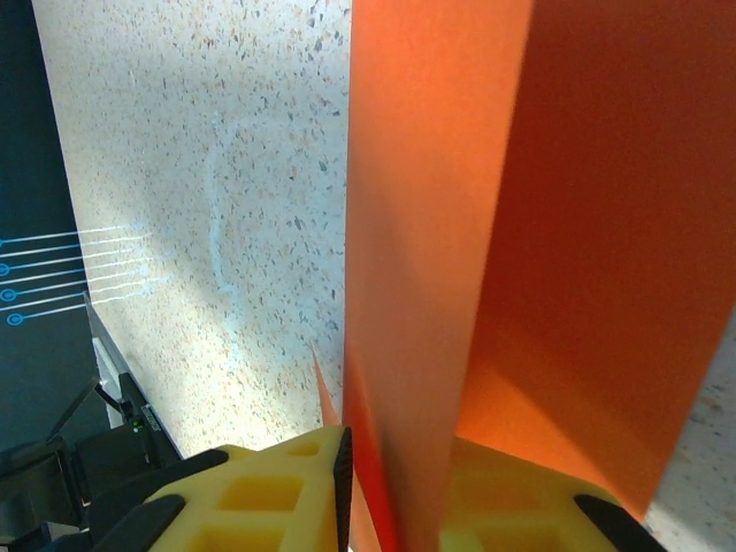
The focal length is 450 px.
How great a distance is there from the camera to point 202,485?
0.065 meters

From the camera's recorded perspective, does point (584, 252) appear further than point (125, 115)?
No

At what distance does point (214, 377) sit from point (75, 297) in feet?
1.625

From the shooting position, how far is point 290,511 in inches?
2.33

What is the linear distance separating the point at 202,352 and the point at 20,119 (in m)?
0.461

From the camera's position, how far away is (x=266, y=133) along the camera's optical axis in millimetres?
166

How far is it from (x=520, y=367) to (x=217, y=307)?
0.189 meters

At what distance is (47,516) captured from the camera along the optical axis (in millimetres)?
358

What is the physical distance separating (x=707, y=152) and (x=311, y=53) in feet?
0.364

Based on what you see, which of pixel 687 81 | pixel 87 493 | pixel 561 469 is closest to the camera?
pixel 687 81

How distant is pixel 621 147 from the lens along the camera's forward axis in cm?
6.9

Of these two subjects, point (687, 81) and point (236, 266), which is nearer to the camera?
point (687, 81)

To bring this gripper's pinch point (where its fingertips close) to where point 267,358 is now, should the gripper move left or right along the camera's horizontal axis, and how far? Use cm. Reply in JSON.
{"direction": "left", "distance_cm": 4.9}

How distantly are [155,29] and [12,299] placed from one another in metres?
0.545

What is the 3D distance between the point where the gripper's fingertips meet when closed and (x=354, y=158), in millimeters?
74

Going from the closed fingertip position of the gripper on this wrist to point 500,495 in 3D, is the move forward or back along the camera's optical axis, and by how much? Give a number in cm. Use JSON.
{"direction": "back", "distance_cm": 2.8}

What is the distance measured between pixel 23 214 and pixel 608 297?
2.273 ft

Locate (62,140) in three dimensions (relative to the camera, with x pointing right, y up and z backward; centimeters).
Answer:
(-35.6, 16.2, -51.7)

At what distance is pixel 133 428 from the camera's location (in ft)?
1.406

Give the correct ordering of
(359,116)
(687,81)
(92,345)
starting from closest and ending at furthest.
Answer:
(687,81) < (359,116) < (92,345)

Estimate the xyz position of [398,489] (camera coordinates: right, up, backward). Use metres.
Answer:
(0.005, -0.035, -0.076)

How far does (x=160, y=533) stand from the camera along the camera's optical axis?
0.177 feet

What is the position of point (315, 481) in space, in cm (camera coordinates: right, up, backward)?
(-0.8, -3.0, -6.6)

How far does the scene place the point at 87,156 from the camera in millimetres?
429

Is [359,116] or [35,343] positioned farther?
[35,343]

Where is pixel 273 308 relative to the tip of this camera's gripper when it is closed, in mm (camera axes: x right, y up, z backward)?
(-43, 23, -100)

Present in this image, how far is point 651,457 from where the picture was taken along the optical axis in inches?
3.22
